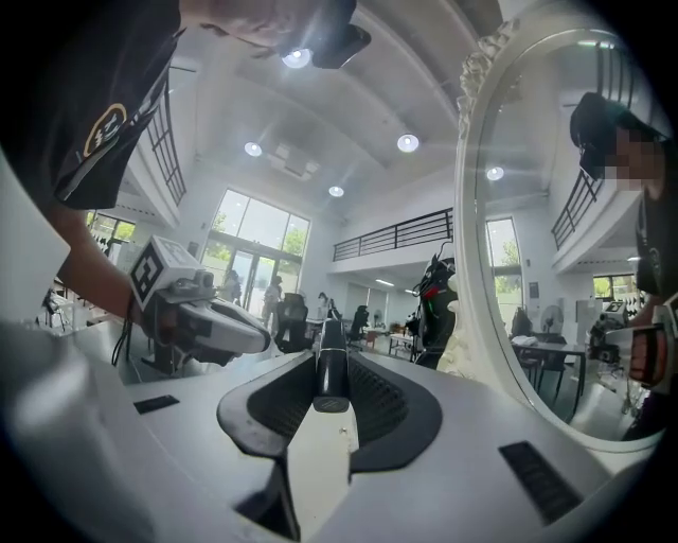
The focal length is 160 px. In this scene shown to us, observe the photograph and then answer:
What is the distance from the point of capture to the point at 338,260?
614.1 cm

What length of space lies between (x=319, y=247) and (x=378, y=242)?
2.32m

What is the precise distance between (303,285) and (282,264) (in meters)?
1.06

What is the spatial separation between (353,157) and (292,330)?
185.56 inches

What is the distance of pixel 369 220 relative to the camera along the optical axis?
5409 mm

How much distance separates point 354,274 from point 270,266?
295.8cm

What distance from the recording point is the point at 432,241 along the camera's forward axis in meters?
3.59

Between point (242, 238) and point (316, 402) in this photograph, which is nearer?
point (316, 402)

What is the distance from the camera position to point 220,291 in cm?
423.3

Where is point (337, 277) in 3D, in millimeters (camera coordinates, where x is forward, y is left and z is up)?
(6309, 48, -234)

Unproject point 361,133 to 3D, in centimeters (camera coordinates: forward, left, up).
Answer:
(341.9, -60.9, 363.6)

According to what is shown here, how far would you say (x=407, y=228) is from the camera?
420.4 centimetres

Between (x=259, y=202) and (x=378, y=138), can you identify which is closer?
(x=378, y=138)

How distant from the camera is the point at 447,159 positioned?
3399 millimetres

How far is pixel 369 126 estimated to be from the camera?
3.23 m

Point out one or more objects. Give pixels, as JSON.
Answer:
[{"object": "oval mirror", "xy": [540, 265]}]

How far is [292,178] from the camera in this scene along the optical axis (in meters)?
4.77

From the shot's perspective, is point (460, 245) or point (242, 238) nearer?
point (460, 245)
